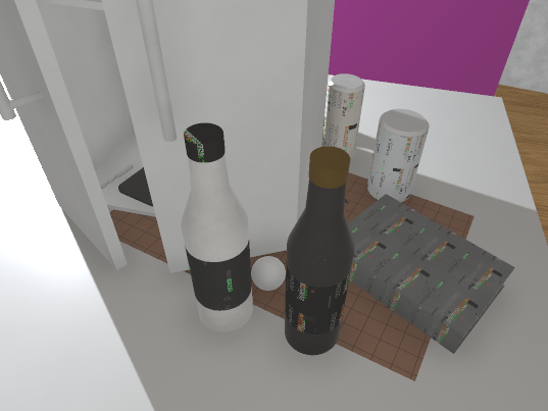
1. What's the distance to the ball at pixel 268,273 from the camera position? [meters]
0.496 m
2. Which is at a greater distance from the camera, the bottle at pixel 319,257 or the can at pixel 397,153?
The can
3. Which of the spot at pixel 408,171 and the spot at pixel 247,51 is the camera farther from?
The spot at pixel 408,171
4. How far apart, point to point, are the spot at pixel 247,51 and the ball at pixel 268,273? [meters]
0.236 m
